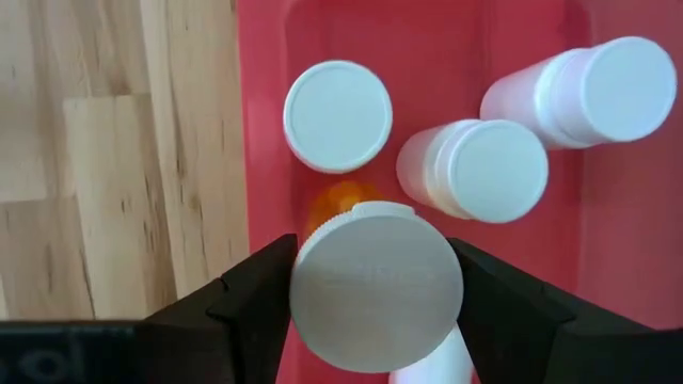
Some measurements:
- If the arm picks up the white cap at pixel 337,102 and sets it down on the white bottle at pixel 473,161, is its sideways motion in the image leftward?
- no
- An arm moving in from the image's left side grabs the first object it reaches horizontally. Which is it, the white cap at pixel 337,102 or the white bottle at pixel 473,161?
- the white cap
